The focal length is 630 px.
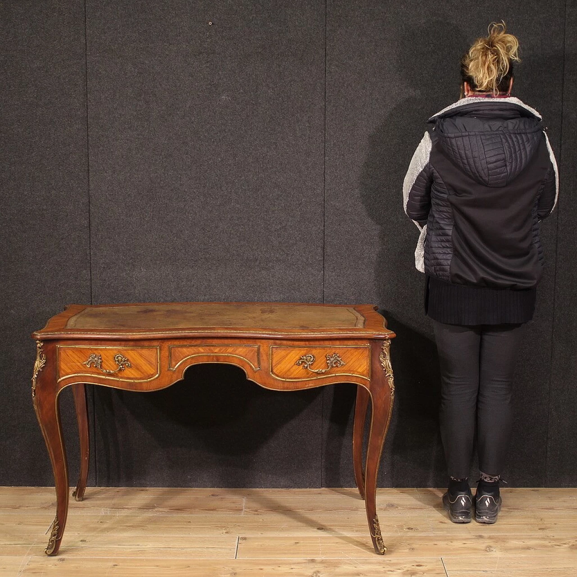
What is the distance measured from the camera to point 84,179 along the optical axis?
8.45 feet

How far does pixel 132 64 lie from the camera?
2.52 metres

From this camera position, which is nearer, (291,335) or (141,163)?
(291,335)

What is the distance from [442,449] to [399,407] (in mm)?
264

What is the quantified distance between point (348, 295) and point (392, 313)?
206 millimetres

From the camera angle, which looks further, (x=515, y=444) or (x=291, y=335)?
(x=515, y=444)

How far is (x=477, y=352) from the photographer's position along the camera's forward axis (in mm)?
2332

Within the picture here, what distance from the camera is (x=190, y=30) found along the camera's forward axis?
2.51 meters

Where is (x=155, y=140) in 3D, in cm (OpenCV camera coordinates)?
(-54, -60, 256)

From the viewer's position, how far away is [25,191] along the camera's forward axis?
2.57 m

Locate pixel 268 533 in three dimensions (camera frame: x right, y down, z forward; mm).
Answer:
(-74, 899, 2312)

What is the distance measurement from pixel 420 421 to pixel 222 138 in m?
1.45

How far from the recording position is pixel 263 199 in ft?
8.50

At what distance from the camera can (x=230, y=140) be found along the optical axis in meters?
2.56

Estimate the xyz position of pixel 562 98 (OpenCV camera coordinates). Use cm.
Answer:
(111, -77, 254)

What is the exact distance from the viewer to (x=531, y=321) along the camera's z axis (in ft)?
8.70

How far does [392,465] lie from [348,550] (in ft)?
1.89

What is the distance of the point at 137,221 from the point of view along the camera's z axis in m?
2.60

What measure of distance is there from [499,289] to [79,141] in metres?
1.73

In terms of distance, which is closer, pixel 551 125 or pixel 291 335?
pixel 291 335

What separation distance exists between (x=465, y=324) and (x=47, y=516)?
1747mm
